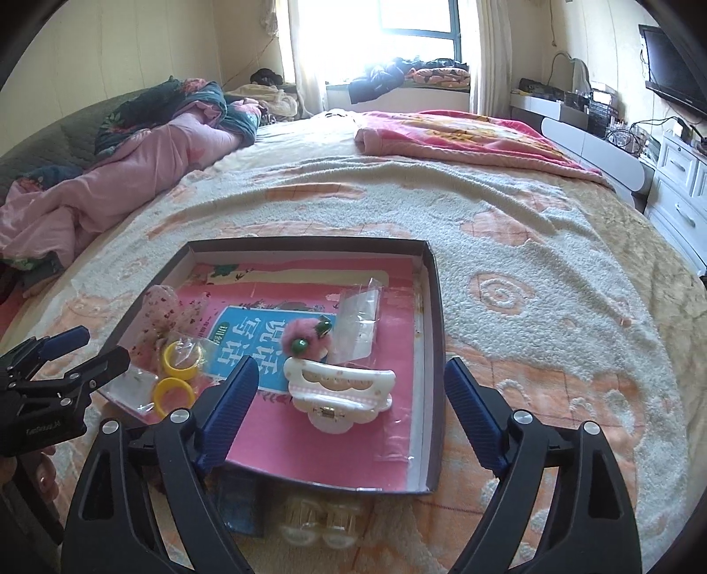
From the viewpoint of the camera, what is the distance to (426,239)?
1.074 feet

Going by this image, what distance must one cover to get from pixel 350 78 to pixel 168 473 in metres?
3.000

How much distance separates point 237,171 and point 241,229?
38.1 centimetres

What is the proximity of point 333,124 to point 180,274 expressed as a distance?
3.692 ft

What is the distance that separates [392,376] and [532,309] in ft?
0.545

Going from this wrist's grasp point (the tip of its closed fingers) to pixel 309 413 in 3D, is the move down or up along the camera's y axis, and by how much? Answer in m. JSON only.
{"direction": "down", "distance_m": 0.045}

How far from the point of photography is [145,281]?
329 mm

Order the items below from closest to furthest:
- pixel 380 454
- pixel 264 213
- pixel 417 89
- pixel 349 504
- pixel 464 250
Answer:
pixel 349 504, pixel 380 454, pixel 464 250, pixel 264 213, pixel 417 89

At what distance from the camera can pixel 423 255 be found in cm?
26.2

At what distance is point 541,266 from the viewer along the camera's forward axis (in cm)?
26.1

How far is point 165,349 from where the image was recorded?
195 mm

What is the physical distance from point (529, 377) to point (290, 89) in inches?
102.82

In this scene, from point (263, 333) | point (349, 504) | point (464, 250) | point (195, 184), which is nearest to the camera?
point (349, 504)

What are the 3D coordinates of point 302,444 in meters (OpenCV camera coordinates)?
(-0.033, 0.105, 0.161)

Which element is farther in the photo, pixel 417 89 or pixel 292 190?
pixel 417 89

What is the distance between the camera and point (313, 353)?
0.618ft

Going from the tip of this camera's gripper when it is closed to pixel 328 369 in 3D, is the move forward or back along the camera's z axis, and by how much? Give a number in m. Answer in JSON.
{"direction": "forward", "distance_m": 0.044}

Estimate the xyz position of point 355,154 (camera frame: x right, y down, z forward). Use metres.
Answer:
(0.012, -0.337, 0.617)

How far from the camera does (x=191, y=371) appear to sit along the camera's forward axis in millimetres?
186

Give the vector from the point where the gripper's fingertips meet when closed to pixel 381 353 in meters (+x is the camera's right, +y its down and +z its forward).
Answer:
(0.024, 0.014, 0.084)

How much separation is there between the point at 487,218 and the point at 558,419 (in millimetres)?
291

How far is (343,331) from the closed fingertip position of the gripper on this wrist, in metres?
0.075

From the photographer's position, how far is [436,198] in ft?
1.374

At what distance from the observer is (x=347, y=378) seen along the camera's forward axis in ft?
0.550

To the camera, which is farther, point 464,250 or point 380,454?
point 464,250

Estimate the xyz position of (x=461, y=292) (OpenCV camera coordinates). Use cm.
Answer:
(11.1, 0.3, 25.5)

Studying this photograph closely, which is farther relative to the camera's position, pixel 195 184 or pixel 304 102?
pixel 304 102
